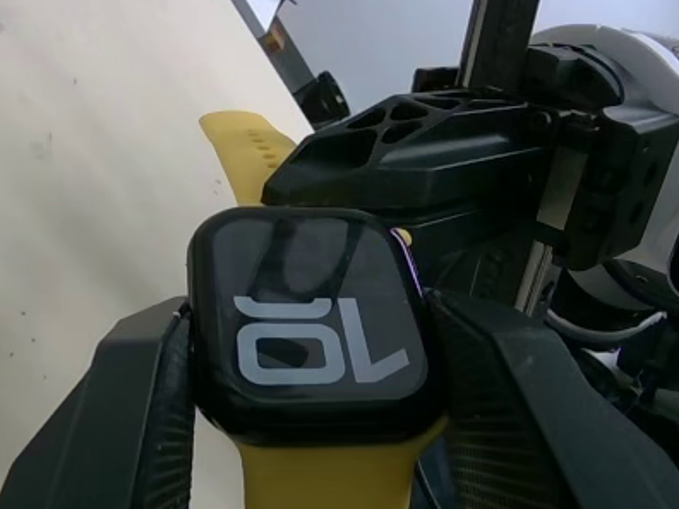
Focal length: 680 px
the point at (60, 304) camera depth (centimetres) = 20
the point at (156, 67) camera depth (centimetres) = 36
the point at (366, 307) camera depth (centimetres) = 10
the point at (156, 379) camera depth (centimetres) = 7
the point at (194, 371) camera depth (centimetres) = 9
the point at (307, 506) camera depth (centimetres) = 9
